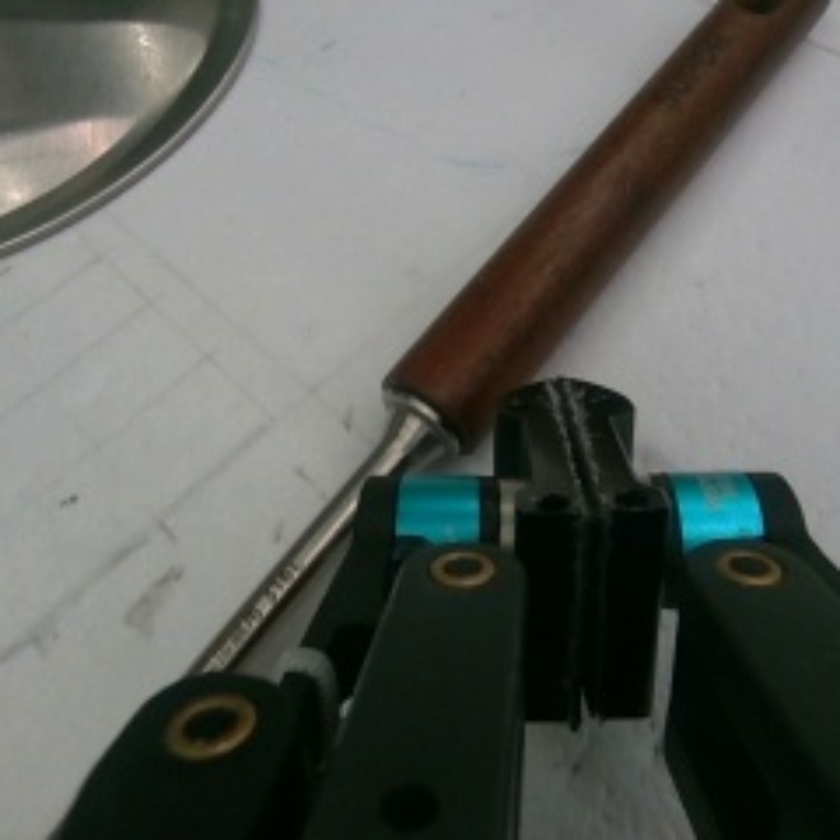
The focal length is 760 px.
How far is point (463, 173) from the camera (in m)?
0.151
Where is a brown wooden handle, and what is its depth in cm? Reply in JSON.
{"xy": [481, 348], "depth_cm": 11.7}
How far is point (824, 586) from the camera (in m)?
0.065
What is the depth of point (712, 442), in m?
0.114
